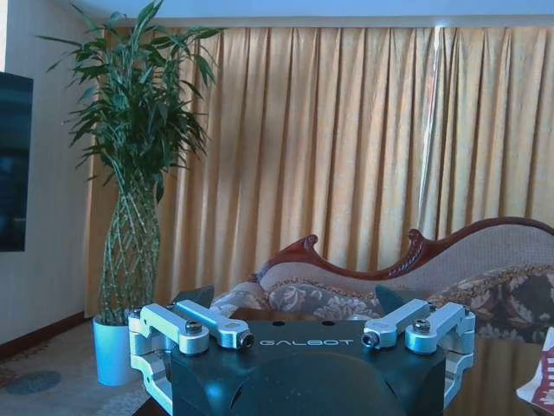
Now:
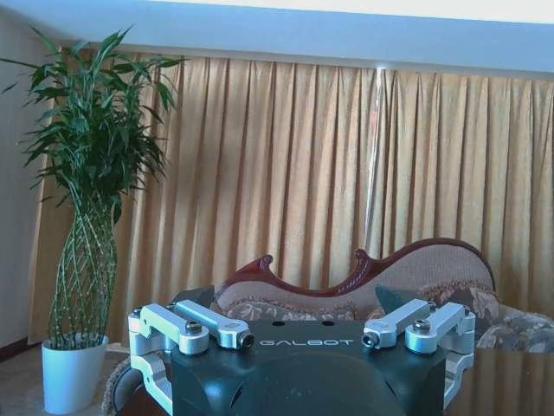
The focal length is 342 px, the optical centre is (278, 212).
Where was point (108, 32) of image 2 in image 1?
[146, 6]
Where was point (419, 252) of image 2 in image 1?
[483, 233]
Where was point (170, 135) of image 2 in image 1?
[211, 111]
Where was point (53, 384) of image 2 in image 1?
[104, 357]
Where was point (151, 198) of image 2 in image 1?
[193, 176]
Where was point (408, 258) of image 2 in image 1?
[469, 240]
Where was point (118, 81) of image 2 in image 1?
[157, 57]
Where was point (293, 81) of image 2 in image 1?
[338, 47]
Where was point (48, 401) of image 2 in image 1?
[100, 373]
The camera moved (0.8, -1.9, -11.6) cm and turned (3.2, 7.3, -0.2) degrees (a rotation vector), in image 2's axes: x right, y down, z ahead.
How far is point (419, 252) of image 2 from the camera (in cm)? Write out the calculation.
Same point in image 1: (483, 233)
Lens distortion: small
Without the rotation = (483, 233) rotated by (-3.2, -7.3, 0.2) degrees = (428, 251)
Parallax in x = 428 - 419 = 9 px, too small to triangulate
Depth by eye ~ 202.6 cm
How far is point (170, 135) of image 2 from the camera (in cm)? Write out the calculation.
Same point in image 1: (211, 111)
Lens distortion: small
Without the rotation = (211, 111) rotated by (-3.2, -7.3, 0.2) degrees = (166, 128)
Parallax in y = 128 - 135 = -7 px, too small to triangulate
Depth by eye ~ 263.1 cm
